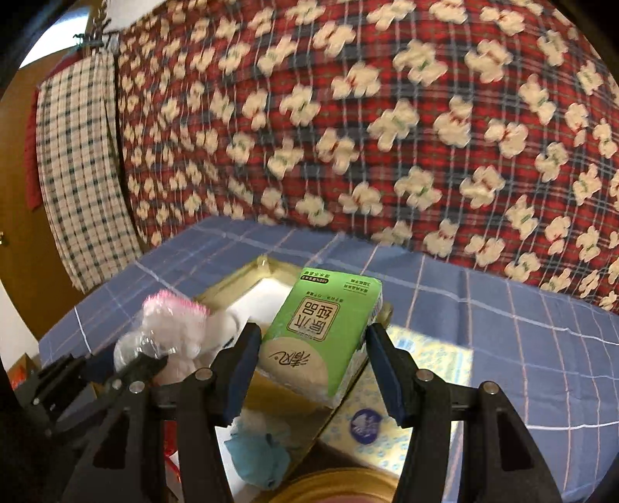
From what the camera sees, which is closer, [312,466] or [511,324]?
[312,466]

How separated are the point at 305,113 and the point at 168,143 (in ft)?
1.667

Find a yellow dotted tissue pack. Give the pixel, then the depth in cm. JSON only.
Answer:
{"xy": [440, 361], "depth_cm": 17.0}

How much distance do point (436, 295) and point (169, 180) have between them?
79.3 cm

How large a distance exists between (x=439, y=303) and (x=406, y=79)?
1.080 feet

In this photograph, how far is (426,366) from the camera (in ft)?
0.548

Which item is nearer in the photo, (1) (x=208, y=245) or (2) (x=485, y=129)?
(2) (x=485, y=129)

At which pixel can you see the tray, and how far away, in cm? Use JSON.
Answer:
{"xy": [240, 279], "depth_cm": 31.1}

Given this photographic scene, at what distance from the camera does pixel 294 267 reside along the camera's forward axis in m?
0.311

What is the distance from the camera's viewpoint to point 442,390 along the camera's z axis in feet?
0.208

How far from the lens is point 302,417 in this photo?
0.152 meters

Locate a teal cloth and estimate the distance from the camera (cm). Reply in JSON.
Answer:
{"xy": [259, 453], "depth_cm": 11.6}

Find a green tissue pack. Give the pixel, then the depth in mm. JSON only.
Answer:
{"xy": [321, 329], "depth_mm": 111}

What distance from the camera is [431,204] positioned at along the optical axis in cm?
34.7

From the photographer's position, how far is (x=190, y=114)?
16.90 inches

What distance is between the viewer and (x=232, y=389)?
73 millimetres

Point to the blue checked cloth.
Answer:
(542, 348)

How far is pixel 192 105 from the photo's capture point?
0.418 meters

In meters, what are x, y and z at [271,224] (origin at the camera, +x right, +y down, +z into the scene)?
(-0.096, -0.099, 0.546)

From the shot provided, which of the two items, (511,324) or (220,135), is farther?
(220,135)

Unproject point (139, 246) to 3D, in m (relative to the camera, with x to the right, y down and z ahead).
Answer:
(-0.724, -0.083, 0.803)

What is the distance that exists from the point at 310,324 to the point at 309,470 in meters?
0.130
